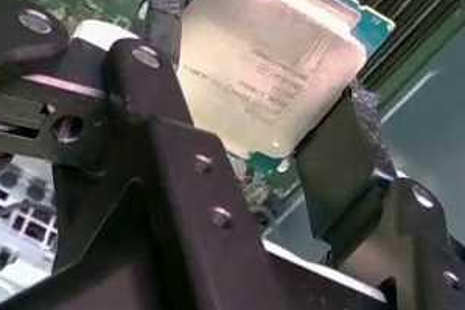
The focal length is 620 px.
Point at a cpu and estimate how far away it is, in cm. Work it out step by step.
Location: (297, 27)
Edges: (184, 9), (334, 100)
Apparent size = √((334 − 184)² + (100 − 9)²) = 175 px
True size ≈ 4.2 cm
Depth = focal length × true size / apparent size = 620 × 4.2 / 175 = 14.9 cm
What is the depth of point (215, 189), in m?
0.083
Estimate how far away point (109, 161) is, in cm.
9.7
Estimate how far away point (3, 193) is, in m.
0.340
